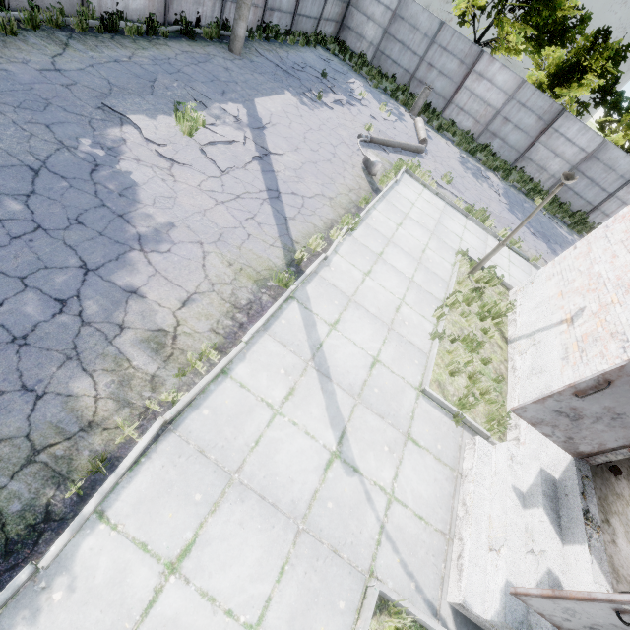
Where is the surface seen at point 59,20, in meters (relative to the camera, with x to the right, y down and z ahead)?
(-6.29, -7.26, 7.75)

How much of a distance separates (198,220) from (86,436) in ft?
13.4

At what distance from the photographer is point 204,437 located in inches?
154

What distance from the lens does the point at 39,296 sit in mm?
4059

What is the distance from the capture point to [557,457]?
4961 millimetres

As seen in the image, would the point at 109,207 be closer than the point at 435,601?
No

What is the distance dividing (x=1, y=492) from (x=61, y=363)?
134 cm

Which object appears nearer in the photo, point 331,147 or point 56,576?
point 56,576

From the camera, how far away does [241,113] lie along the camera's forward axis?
9.23 meters

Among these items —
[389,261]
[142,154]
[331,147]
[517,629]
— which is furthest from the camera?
[331,147]

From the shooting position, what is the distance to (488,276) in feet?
30.6

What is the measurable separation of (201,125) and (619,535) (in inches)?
424

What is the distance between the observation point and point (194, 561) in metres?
3.21

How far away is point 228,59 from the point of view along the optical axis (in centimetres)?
1133

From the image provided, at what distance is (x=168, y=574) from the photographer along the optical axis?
308 cm

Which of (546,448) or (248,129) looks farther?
(248,129)

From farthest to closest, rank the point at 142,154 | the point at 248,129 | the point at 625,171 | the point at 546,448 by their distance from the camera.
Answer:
the point at 625,171
the point at 248,129
the point at 142,154
the point at 546,448

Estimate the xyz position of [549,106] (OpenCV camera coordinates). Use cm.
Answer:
(1380, -1224, 1852)

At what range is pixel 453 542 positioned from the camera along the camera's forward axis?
175 inches

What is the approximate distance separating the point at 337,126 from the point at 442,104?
43.4 feet

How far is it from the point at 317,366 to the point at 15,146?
6.24 m

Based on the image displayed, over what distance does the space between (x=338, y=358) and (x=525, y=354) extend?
4754 millimetres

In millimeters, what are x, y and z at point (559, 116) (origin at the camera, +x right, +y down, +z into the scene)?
(14403, -11679, 18547)
